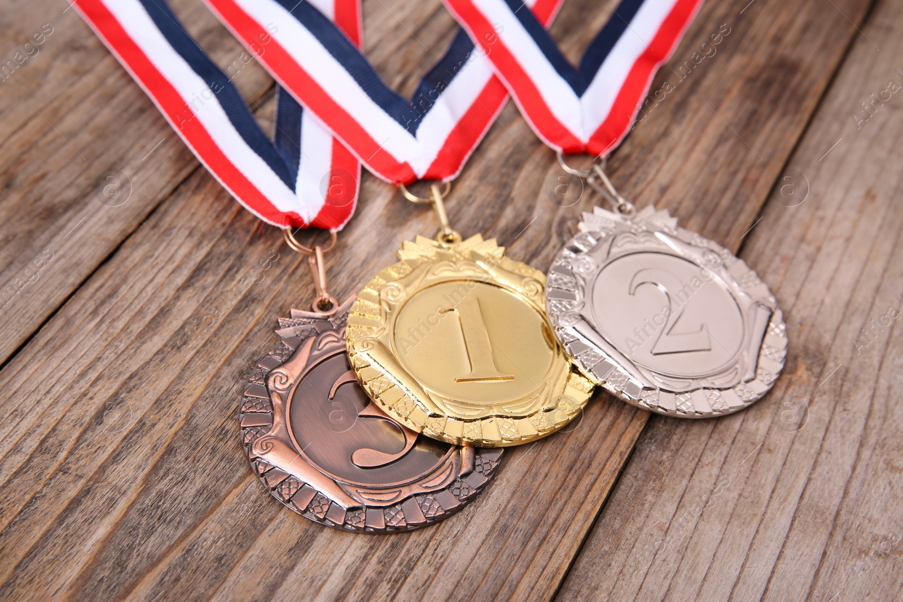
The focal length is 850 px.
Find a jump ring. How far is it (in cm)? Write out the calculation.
Position in the image: (305, 248)
Opposite edges: (285, 241), (335, 245)
Apparent span = sqrt((335 - 285)^2 + (245 - 241)^2) = 50 px
True span ≈ 1.1 cm
Depth = focal length * true span / apparent span = 850 * 1.1 / 50 = 18.7 cm
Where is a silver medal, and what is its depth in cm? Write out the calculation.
Position in the image: (665, 314)
Opposite edges: (562, 249), (771, 383)
Apparent span = sqrt((771 - 562)^2 + (383 - 249)^2) = 248 px
True span ≈ 5.3 cm
Depth = focal length * true span / apparent span = 850 * 5.3 / 248 = 18.2 cm
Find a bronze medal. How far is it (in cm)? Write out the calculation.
Position in the image: (347, 439)
Opposite edges: (257, 367), (445, 517)
Apparent span = sqrt((445 - 257)^2 + (517 - 367)^2) = 241 px
True span ≈ 4.6 cm
Depth = focal length * true span / apparent span = 850 * 4.6 / 241 = 16.2 cm
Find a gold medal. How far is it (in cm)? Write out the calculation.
Position in the image: (463, 343)
Opposite edges: (380, 272), (559, 428)
Apparent span = sqrt((559 - 380)^2 + (428 - 272)^2) = 237 px
True span ≈ 4.8 cm
Depth = focal length * true span / apparent span = 850 * 4.8 / 237 = 17.2 cm
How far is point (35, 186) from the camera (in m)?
0.193
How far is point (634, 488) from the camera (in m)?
0.168
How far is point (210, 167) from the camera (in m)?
0.197
